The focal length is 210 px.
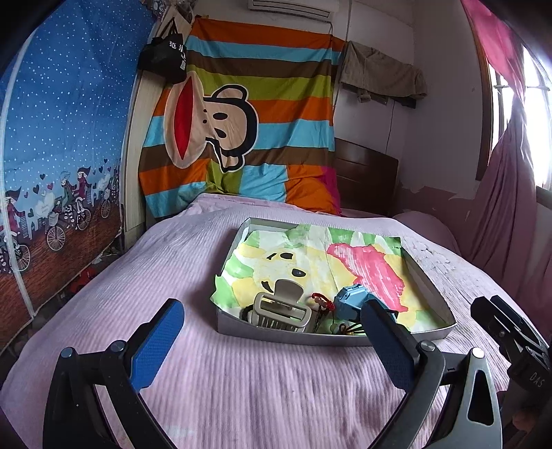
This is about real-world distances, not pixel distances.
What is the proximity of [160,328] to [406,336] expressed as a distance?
0.108m

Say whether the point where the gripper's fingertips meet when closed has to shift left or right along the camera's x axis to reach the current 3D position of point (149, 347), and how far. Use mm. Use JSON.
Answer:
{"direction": "left", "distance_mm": 51}

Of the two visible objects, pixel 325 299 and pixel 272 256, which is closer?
pixel 325 299

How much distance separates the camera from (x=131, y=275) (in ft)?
0.721

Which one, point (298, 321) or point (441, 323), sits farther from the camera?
point (441, 323)

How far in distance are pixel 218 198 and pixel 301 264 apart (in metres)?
0.865

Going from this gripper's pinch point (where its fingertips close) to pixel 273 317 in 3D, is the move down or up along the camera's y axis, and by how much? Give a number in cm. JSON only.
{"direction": "down", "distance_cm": 4.1}

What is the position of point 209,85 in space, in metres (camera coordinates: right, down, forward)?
(-0.444, -1.080, 1.147)

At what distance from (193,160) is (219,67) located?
0.812 m

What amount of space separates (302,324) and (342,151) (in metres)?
1.610

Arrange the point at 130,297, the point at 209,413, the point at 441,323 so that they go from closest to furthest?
the point at 209,413 → the point at 130,297 → the point at 441,323

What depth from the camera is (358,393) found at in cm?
15.8

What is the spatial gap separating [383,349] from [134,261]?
31.3 cm

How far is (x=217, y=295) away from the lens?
204mm

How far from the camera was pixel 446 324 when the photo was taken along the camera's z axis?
0.760 ft

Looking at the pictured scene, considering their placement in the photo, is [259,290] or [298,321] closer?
[298,321]

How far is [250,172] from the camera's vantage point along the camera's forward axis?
4.050 ft

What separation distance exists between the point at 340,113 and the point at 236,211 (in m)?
1.490

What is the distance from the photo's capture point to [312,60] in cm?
121.8

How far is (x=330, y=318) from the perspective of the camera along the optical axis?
0.251 m

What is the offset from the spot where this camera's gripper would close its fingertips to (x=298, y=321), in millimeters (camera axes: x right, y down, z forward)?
(26, 46, 69)

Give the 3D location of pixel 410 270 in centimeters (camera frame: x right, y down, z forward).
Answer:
(28.2, 6.2, 36.8)

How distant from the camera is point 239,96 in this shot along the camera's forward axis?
125.0cm

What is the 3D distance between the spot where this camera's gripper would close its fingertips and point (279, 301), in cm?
9.9

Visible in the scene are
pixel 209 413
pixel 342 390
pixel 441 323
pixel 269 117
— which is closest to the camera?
pixel 209 413

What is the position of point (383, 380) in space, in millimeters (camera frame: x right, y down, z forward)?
(119, 150, 168)

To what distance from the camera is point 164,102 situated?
101.4 cm
